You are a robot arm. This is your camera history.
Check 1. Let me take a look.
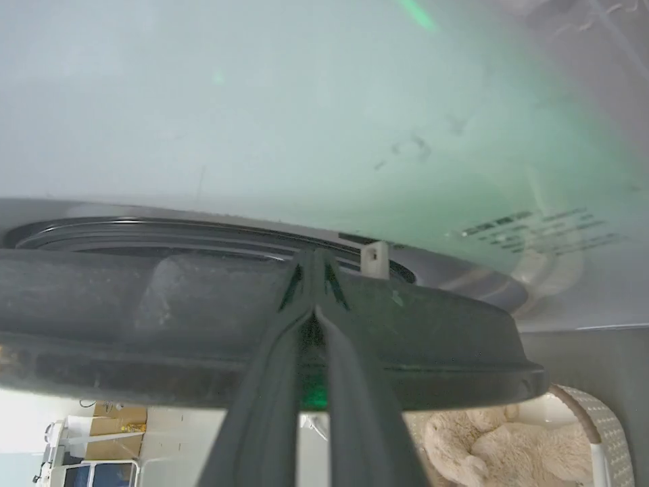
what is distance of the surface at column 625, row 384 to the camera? 43.2 cm
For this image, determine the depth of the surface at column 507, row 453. 43.8 cm
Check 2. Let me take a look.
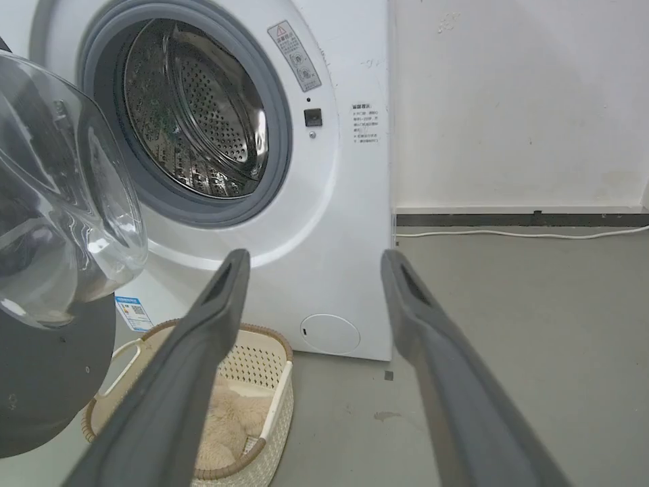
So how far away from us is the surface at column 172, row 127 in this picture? 65.3 cm
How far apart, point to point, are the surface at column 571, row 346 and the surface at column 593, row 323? 8.7 cm
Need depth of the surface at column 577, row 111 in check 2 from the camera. 81.5 cm
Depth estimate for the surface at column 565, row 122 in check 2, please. 83.6 cm
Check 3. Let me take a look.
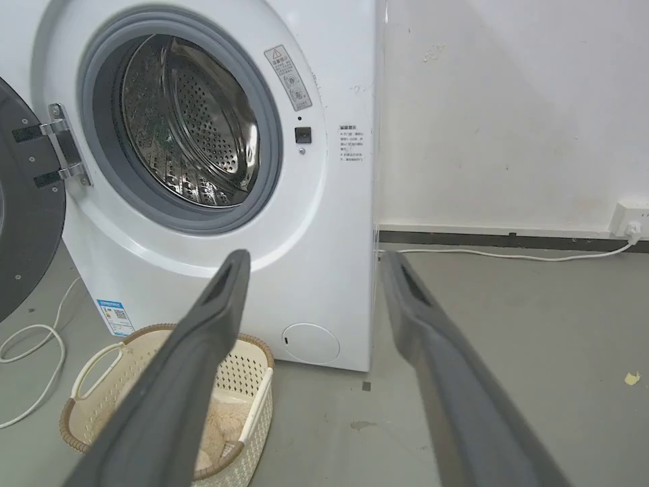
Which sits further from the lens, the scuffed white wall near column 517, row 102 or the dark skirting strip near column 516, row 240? the dark skirting strip
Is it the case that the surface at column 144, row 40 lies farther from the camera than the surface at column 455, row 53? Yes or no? no
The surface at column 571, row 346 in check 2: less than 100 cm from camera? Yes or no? yes
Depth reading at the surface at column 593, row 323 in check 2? 69.8 cm
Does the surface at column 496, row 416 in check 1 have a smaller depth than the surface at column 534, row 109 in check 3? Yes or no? yes
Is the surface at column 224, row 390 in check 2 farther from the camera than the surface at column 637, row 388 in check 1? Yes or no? yes
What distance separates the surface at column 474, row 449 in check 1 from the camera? 46.4 cm
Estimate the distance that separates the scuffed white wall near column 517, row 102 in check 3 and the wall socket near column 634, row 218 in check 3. 45.7 cm
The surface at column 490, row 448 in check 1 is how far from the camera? 45.2 cm
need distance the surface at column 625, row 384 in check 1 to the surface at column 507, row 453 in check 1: 17.6 cm
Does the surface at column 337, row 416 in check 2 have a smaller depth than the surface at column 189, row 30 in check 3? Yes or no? no
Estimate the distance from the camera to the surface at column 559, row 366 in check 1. 48.7 cm
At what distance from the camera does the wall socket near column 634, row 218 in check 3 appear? 90.6 cm
